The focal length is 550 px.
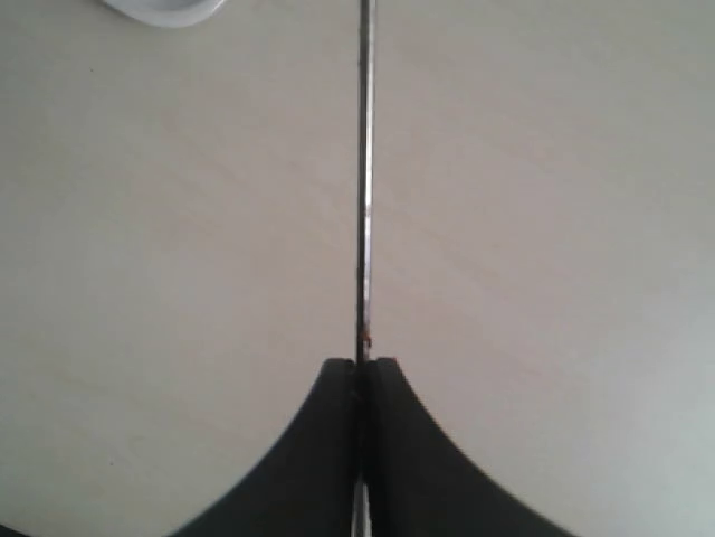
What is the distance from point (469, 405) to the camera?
27.0 centimetres

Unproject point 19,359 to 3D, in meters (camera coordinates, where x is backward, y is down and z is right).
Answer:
(-0.249, 0.050, -0.150)

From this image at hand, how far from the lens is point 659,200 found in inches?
10.80

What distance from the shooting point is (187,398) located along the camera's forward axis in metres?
0.257

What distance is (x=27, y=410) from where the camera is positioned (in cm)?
25.0

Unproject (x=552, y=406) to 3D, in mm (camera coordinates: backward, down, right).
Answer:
(-274, 79, 97)

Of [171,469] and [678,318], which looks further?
[678,318]

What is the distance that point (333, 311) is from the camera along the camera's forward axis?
261 millimetres

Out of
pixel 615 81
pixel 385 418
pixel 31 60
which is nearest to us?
pixel 385 418

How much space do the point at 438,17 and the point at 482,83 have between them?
0.037m

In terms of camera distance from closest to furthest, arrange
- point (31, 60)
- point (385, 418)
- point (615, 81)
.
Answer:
1. point (385, 418)
2. point (31, 60)
3. point (615, 81)

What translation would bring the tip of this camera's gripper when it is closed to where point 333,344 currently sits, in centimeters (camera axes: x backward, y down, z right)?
(-14.2, 1.2, -1.2)

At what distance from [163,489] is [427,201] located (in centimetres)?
18.2

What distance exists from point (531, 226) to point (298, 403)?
0.140 metres

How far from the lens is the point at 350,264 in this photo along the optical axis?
26.1 cm

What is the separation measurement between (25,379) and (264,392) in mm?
106

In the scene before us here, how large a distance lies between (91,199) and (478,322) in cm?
18.8

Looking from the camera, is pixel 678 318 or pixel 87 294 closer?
pixel 87 294

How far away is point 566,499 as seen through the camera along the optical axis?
0.277 metres

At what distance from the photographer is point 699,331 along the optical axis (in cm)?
28.0

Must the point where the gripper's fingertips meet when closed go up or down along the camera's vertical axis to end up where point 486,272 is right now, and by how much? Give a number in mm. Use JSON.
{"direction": "up", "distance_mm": 21}

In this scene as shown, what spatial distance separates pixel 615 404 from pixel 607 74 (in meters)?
0.162

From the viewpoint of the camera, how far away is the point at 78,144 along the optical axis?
24.7cm

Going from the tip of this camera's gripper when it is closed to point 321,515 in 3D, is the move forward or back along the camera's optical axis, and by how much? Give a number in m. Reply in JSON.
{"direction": "back", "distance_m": 0.056}

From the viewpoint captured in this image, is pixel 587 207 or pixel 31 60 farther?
pixel 587 207

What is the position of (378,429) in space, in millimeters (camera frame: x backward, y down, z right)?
(-89, 29, 4)

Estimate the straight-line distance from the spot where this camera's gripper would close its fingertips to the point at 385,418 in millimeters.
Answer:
31
